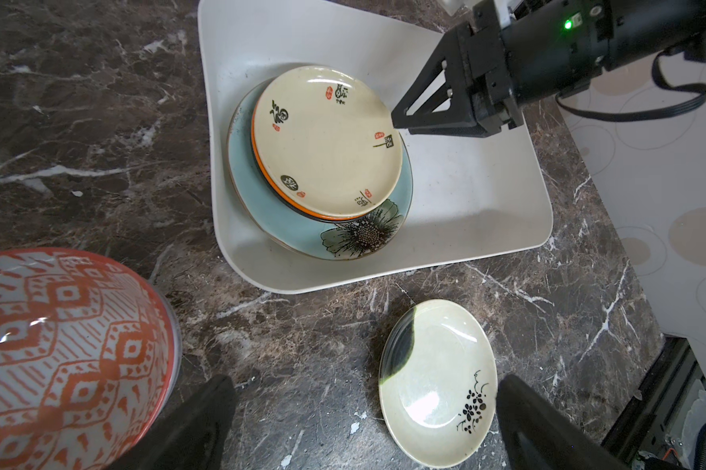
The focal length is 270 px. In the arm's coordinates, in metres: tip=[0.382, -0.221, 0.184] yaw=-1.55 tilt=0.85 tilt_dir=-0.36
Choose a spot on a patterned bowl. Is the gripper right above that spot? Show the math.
Patterned bowl: at (83, 333)
Spot straight below the gripper: (289, 353)
Gap right in the image ≈ -0.134 m
Gap up in the image ≈ 0.020 m
Image right, in the arm's axes = (cos(yaw), sin(yaw)) = (cos(-1.55), sin(-1.55)) = (0.021, -1.000)
Image up, in the arm's axes = (-sin(yaw), cos(yaw)) = (1.000, 0.021)
Move = gap right · image right + gap up · image up = -0.134 · (0.021, -1.000) + 0.020 · (1.000, 0.021) = (0.017, 0.134) m
Goal = tip + move = (0.382, -0.221) + (0.017, 0.134) = (0.399, -0.087) m
Length of the move = √(0.017² + 0.134²) = 0.135 m
Lined up (within 0.02 m)? 0.135 ≥ 0.02, so no
